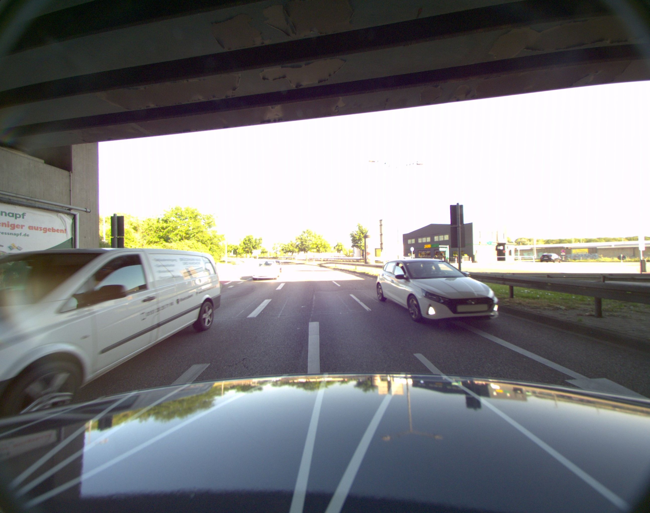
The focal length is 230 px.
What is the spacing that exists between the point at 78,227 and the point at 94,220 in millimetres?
628

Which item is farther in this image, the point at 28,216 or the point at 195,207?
the point at 195,207

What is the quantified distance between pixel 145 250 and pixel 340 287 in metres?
43.1

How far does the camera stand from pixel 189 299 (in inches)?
186

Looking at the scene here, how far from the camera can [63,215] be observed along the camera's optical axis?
7.21 metres

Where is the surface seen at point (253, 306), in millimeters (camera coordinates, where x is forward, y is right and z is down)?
(8443, -2678, 1762)

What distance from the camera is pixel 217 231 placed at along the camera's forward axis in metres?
58.5

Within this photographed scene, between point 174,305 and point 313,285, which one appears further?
point 313,285

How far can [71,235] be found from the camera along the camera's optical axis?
24.5 feet

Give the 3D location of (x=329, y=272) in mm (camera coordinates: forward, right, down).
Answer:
(25827, 390, 1530)

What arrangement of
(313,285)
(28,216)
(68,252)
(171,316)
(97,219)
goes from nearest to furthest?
(171,316), (28,216), (68,252), (97,219), (313,285)

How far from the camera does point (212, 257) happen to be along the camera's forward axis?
4907 cm

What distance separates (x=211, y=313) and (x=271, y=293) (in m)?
5.89

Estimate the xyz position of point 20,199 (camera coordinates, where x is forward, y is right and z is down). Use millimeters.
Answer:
(6329, -8481, -1660)

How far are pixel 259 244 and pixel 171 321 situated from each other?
55629mm

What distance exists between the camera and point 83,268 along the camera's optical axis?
2.98 metres

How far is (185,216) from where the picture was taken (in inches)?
2090

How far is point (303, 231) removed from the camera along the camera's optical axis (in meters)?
62.1

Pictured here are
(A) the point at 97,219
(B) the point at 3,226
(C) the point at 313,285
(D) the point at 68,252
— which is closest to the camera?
(B) the point at 3,226

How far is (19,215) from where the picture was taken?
20.5 feet

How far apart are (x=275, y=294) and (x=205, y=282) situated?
570 cm

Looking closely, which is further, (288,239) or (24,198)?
(288,239)

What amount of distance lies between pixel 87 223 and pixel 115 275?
7.15 meters
